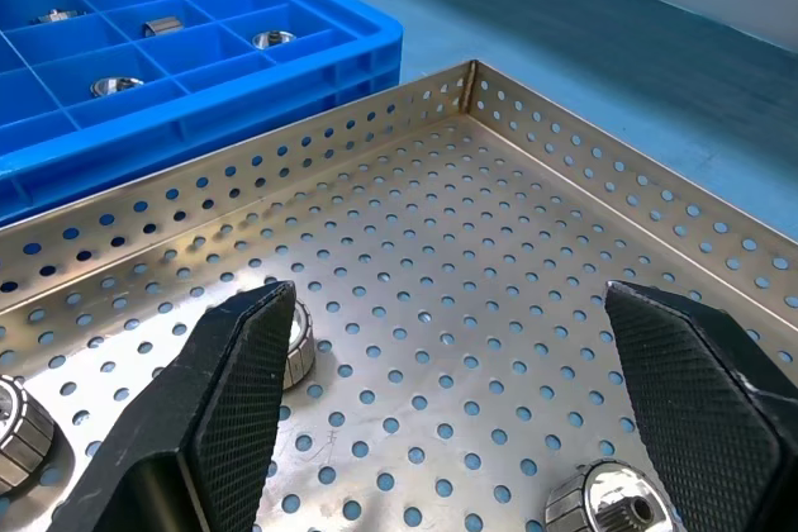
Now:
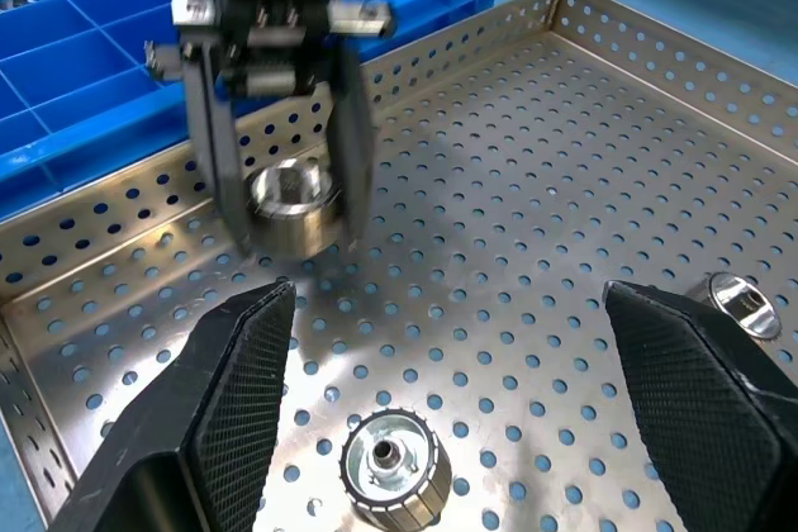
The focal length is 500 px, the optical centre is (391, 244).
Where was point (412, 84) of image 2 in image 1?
[286, 172]
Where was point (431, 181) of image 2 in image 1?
hidden
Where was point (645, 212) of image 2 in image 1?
[539, 345]
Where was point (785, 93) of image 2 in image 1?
[710, 204]
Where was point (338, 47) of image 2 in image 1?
moved
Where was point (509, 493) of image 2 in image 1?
out of view
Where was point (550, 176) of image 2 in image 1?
[429, 294]
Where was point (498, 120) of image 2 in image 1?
[382, 219]
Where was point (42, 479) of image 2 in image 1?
out of view
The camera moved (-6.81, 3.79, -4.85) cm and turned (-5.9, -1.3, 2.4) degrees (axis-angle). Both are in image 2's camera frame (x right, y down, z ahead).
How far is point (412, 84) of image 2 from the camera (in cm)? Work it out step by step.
Match in image 1: (286, 172)
Lens distortion: small
Corrected for the turn = (286, 172) rotated by (5.9, 1.3, -2.4) degrees = (292, 123)
Disparity in x = 292 - 412 = -120 px
Pixels from centre = 292 - 391 = -99 px
Depth = (focal length * move right - pixels from centre * move ahead) / disparity = (500 * (-6.81) - (-99) * (-4.85)) / (-120) = (-3405 - 480.15) / (-120) = -3885.15 / (-120) = 32.4 cm
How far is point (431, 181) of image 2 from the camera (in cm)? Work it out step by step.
Match in image 1: hidden, so can't triangulate
Estimated depth ~ 28.2 cm
